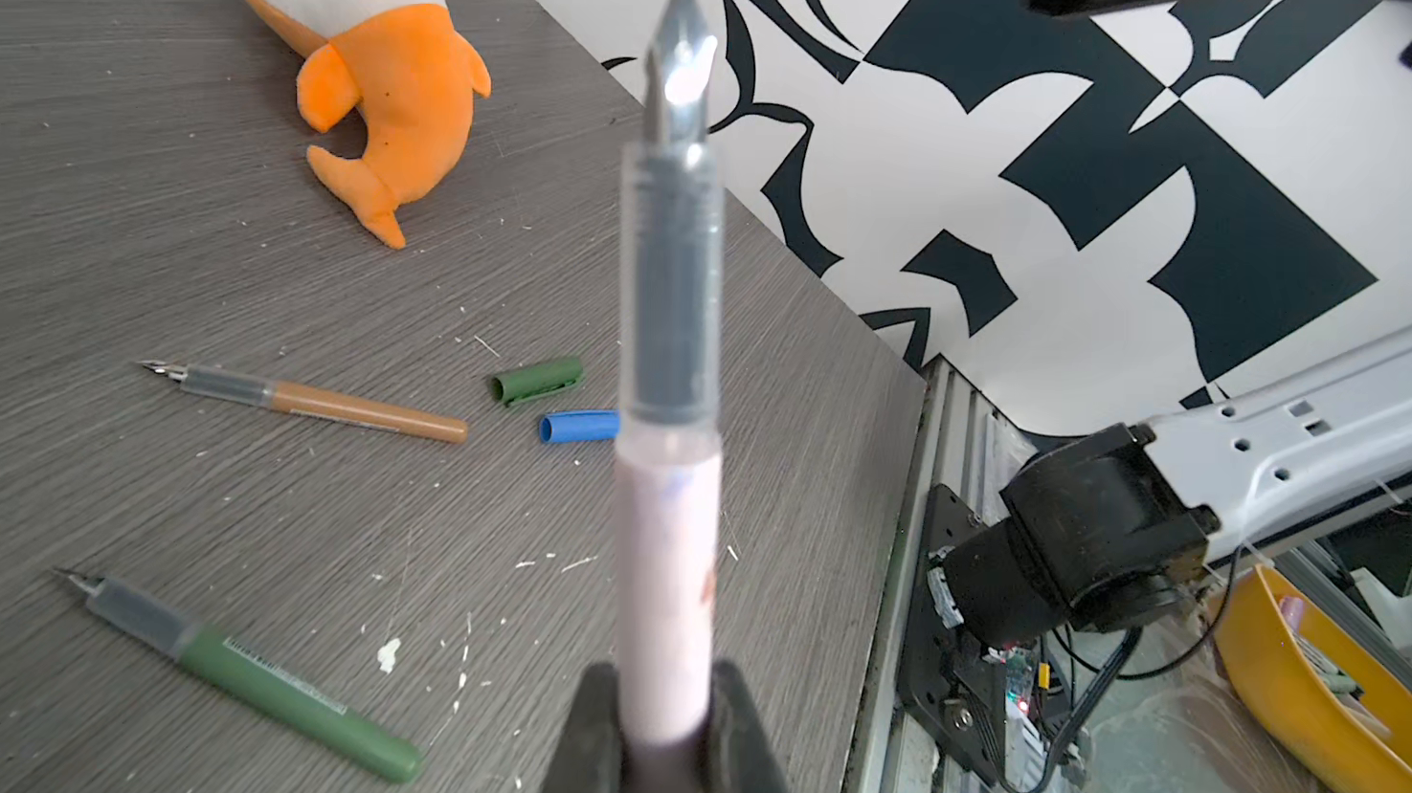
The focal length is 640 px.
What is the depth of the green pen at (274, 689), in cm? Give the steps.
True size ≈ 12.5 cm
Edge pixels: (58, 569), (419, 770)
Size in pixels = sqrt((419 - 58)^2 + (770 - 569)^2) = 413 px
Depth = focal length * true size / size in pixels = 640 * 12.5 / 413 = 19.4 cm
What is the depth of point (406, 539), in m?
0.260
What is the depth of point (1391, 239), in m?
0.503
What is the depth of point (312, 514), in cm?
24.6
